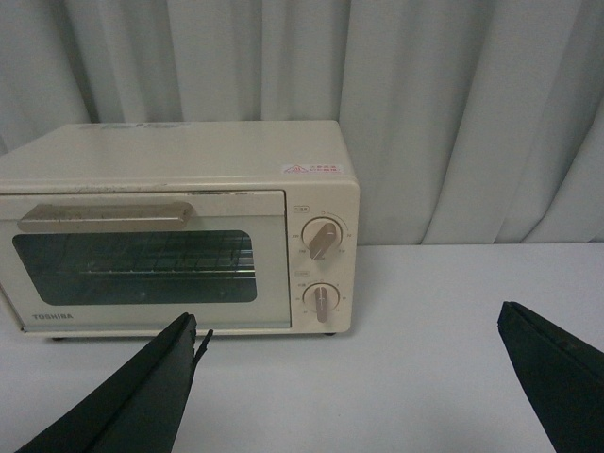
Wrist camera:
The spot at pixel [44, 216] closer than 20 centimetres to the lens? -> no
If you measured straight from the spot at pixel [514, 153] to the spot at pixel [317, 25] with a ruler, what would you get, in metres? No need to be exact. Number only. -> 0.29
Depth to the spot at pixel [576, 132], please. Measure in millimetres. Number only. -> 481
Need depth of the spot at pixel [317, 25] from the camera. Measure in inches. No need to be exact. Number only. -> 16
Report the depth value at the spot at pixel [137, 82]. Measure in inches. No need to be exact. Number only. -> 18
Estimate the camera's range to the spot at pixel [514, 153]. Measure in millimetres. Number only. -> 478
